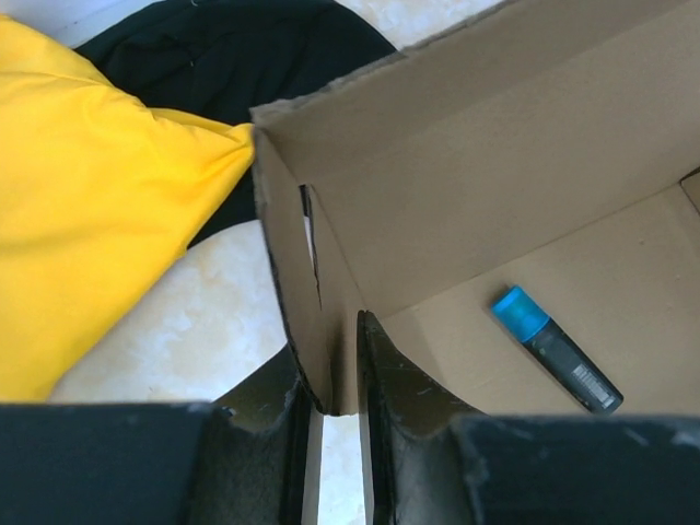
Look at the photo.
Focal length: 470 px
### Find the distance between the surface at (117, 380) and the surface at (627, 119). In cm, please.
36.1

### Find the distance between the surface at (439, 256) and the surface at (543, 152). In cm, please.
8.9

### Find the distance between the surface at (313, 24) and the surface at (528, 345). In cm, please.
29.0

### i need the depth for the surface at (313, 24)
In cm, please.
36.9

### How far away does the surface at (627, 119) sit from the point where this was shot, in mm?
181

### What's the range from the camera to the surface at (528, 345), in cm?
32.5

